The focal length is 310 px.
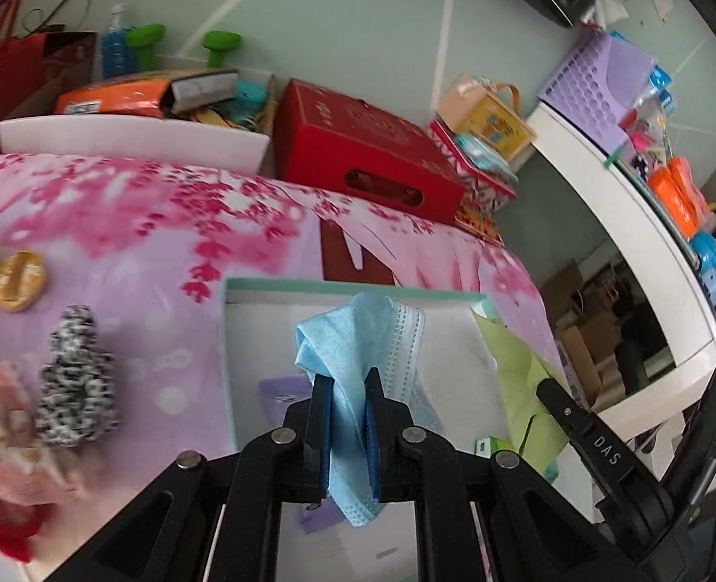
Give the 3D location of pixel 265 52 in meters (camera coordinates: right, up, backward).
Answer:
(-0.172, 0.469, -0.443)

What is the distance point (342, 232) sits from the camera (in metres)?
0.33

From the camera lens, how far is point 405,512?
18.1 centimetres

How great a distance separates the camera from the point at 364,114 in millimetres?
510

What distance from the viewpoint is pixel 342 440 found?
0.301 feet

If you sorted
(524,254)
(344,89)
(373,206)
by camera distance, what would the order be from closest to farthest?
(373,206)
(344,89)
(524,254)

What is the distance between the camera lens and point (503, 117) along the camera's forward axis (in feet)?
1.82

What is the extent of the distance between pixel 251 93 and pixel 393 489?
57.2cm

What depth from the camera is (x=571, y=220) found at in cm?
112.4

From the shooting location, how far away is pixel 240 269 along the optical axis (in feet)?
0.79

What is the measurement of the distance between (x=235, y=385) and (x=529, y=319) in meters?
0.42

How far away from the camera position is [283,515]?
5.81 inches

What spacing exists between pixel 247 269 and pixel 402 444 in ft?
0.69

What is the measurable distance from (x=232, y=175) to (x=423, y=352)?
278 millimetres

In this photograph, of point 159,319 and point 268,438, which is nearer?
point 268,438

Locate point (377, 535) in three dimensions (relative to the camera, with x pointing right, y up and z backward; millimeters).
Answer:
(16, -169, -162)

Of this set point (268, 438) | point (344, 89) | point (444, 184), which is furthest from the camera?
point (344, 89)

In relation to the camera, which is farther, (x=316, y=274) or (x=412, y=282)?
(x=412, y=282)

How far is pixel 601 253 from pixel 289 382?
1.90 meters

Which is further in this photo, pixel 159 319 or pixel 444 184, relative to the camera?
pixel 444 184

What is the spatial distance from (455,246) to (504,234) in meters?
0.82

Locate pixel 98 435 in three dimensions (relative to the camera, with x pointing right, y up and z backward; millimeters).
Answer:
(-139, -77, -106)

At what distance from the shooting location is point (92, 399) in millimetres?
107
